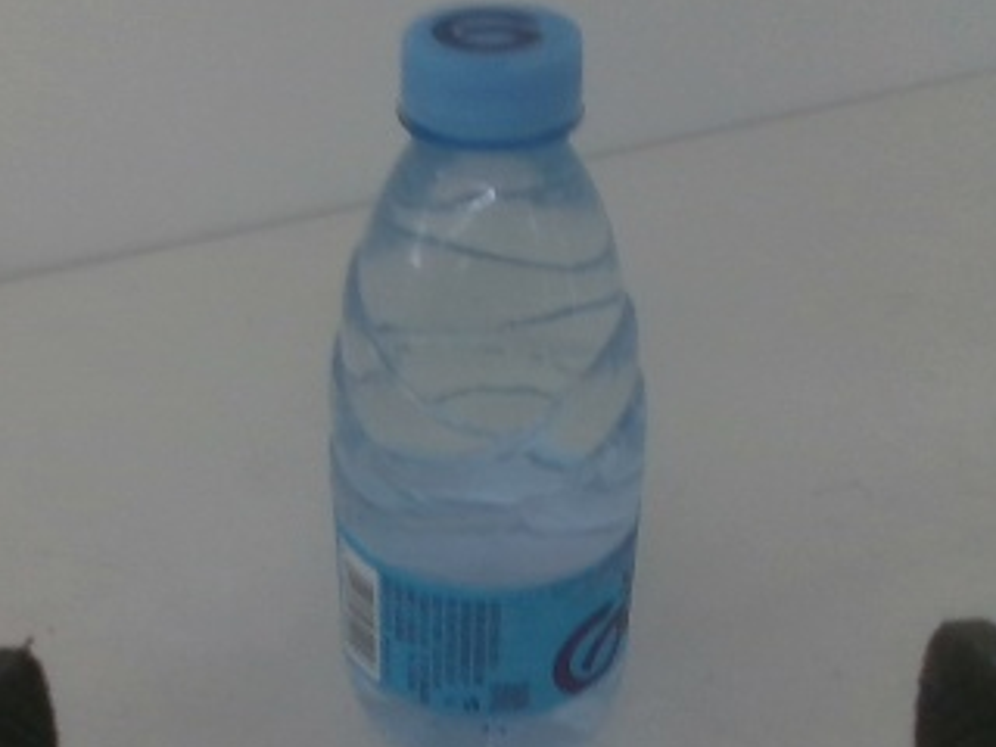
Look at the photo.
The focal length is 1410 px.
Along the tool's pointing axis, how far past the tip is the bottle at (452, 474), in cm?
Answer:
Approx. 13.7 centimetres
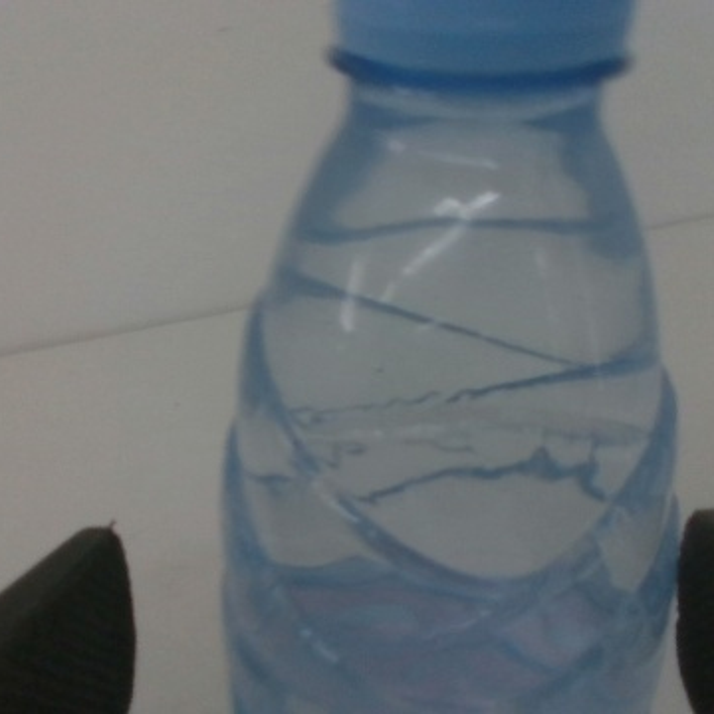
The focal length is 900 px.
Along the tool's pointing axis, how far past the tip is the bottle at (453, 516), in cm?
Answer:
Approx. 12.4 centimetres
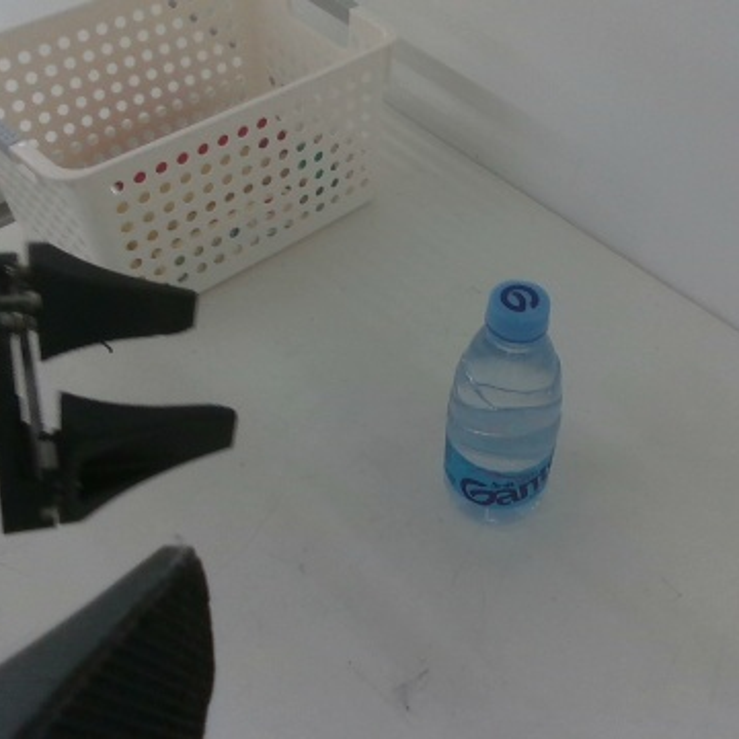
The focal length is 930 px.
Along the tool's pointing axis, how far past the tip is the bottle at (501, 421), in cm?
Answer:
Approx. 35.3 centimetres
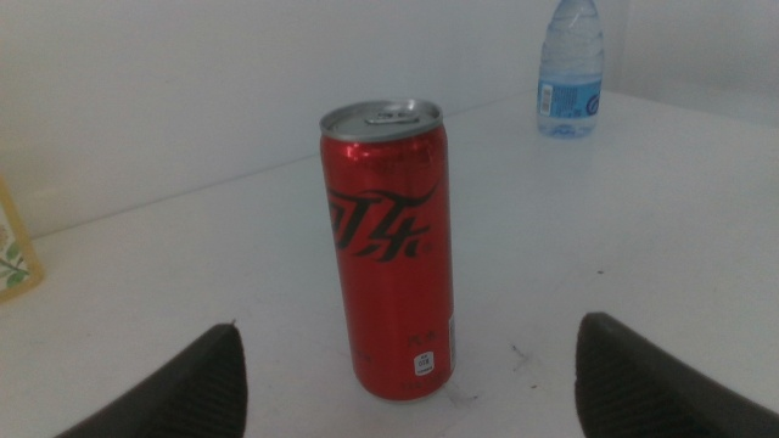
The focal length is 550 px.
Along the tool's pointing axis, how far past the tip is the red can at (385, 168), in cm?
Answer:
Approx. 10.9 centimetres
